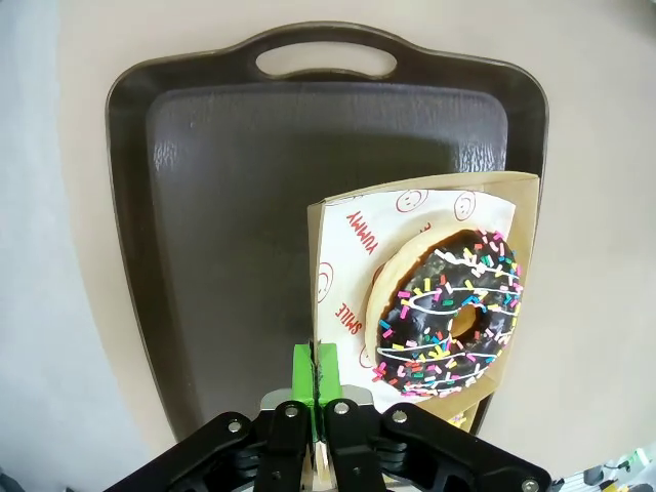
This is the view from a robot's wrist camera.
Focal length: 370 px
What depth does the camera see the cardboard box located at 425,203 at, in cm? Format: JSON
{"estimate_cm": 14.2}
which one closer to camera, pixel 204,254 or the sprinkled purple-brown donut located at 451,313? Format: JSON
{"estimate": "sprinkled purple-brown donut located at 451,313"}
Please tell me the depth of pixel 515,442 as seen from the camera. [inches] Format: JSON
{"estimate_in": 13.6}
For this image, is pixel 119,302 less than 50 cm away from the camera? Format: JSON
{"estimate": true}
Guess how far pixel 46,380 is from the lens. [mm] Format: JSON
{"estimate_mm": 1441}
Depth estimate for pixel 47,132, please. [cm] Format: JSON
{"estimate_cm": 102.1}
